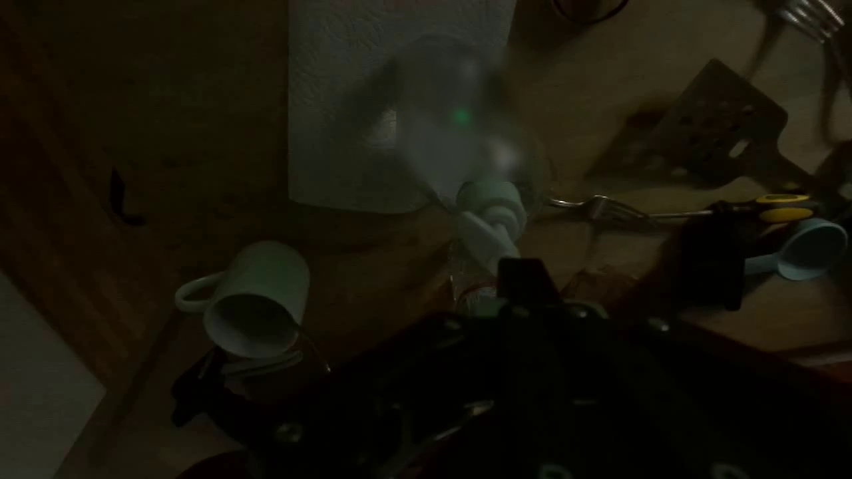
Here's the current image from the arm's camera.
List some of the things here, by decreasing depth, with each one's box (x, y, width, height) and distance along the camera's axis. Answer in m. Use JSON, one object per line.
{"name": "metal fork", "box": [547, 195, 106, 29], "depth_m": 0.495}
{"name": "yellow black screwdriver", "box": [648, 194, 172, 30], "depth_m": 0.485}
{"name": "white mug", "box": [174, 241, 136, 130], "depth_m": 0.470}
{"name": "white paper towel", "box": [288, 0, 227, 214], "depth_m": 0.408}

